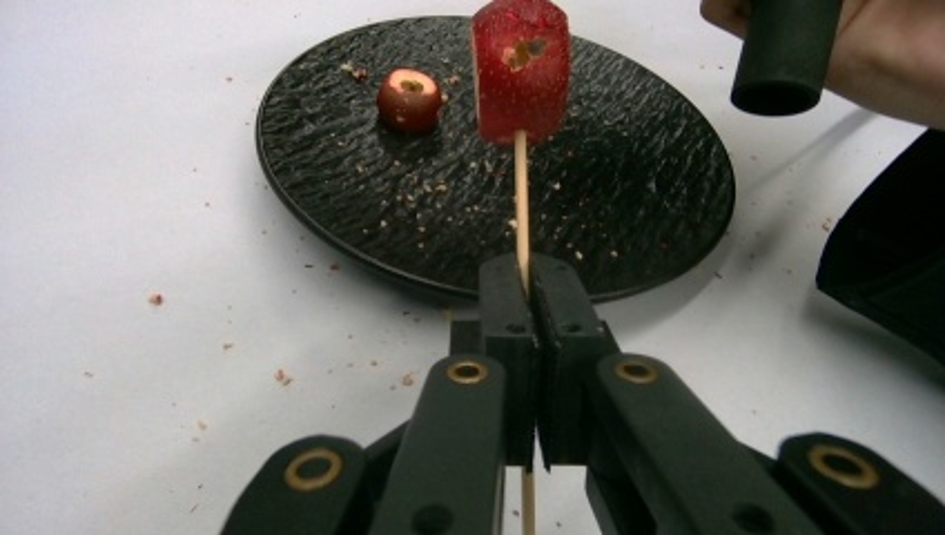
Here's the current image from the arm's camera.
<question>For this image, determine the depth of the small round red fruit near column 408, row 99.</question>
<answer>21.5 centimetres.</answer>
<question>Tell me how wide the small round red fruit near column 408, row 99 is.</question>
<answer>2.8 centimetres.</answer>
